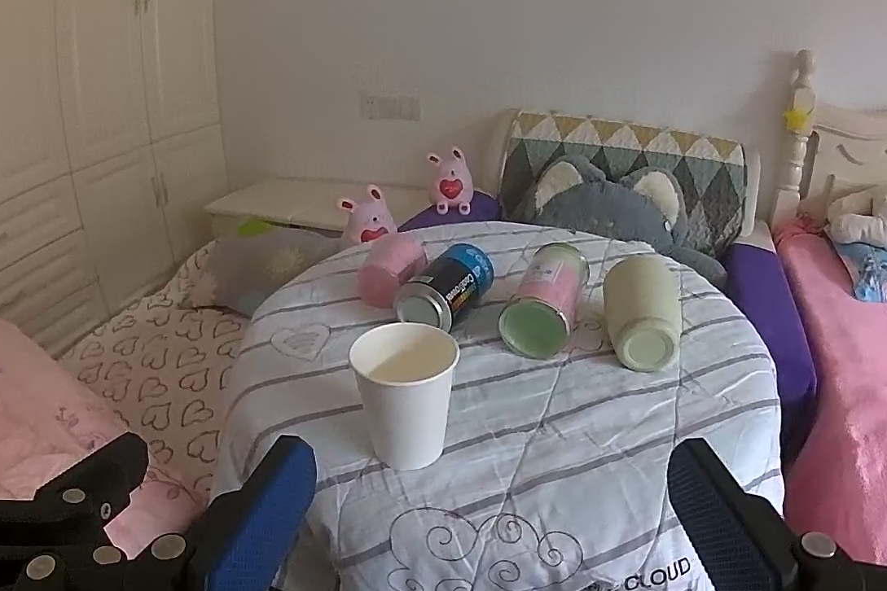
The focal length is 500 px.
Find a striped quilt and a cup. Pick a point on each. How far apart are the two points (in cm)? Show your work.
Striped quilt: pixel (531, 573), depth ~ 29.8 cm
Cup: pixel (405, 364), depth ~ 33.7 cm
Difference in the image plane ~ 16.0 cm
Depth difference = 33.7 - 29.8 = 3.9 cm
Total distance = sqrt(difference in the image plane**2 + depth difference**2) = sqrt(16.0**2 + 3.9**2) = 16.5 cm
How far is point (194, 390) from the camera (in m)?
1.052
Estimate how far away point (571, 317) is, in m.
0.470
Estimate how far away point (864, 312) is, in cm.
85.6
